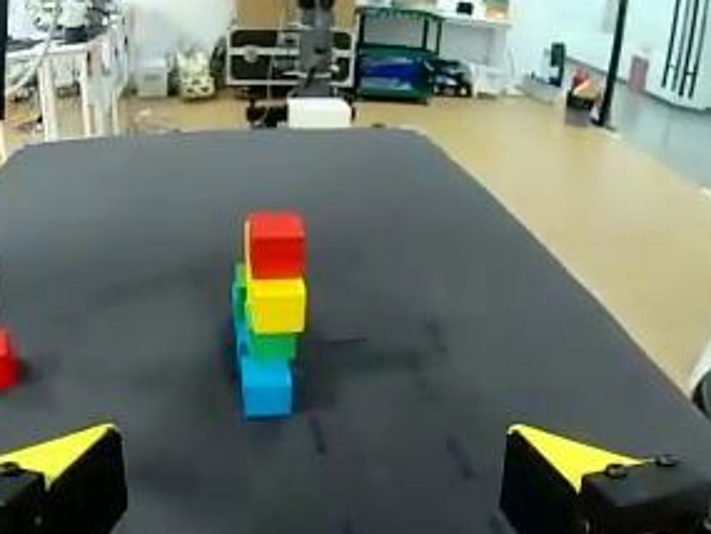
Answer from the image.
Depth of the spot at pixel (694, 515) from the viewer?
6.5 centimetres.
How far is the spot at pixel (387, 86) from where the picture was taken?
396.0 centimetres.
I'd like the distance from the camera to the spot at pixel (18, 283).
42.3 centimetres.
Looking at this photo, what's the depth of the spot at pixel (273, 398)?
32.6 centimetres.
For the log: distance between the spot at pixel (702, 36) and the spot at pixel (387, 86)?
251.5 centimetres.
Which of the spot at pixel (702, 36) or the spot at pixel (113, 335) is the shorter distance from the camera?
The spot at pixel (113, 335).
